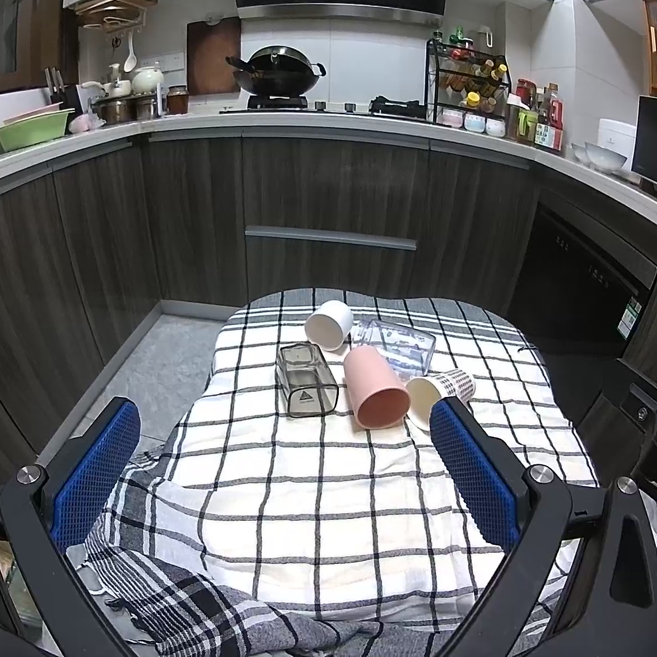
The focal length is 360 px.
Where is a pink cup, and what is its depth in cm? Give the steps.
Pixel: (379, 401)
Opposite edges: (348, 399), (396, 375)
Span in pixels = sqrt((396 - 348)^2 + (399 - 375)^2) = 54 px
Real span ≈ 6.8 cm
Distance from the camera = focal length * real span / span in pixels = 360 * 6.8 / 54 = 45.3 cm
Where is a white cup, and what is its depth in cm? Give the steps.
Pixel: (328, 325)
Opposite edges: (312, 313), (347, 334)
Span in pixels = sqrt((347 - 312)^2 + (334 - 313)^2) = 41 px
Real span ≈ 6.5 cm
Distance from the camera = focal length * real span / span in pixels = 360 * 6.5 / 41 = 57.1 cm
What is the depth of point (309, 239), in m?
1.200
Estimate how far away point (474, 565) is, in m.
0.254
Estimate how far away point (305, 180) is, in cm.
109.9
